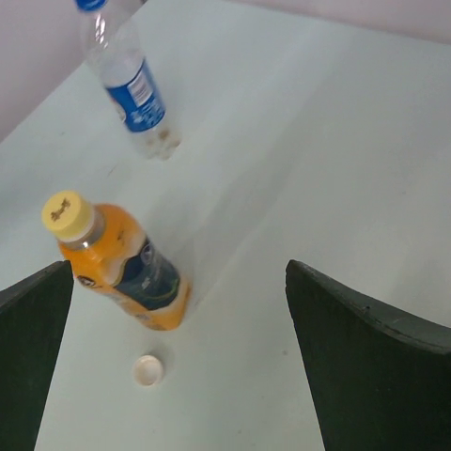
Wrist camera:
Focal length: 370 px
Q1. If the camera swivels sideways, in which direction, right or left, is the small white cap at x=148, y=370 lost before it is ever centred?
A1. Right

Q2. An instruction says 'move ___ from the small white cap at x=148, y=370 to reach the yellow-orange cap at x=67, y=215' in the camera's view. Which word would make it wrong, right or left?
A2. Right

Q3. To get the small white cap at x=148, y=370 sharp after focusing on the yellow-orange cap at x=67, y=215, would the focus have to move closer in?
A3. No

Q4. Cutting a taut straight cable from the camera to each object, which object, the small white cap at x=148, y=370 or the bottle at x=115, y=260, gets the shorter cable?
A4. The bottle

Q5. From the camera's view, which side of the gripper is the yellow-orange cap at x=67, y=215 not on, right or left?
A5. Right

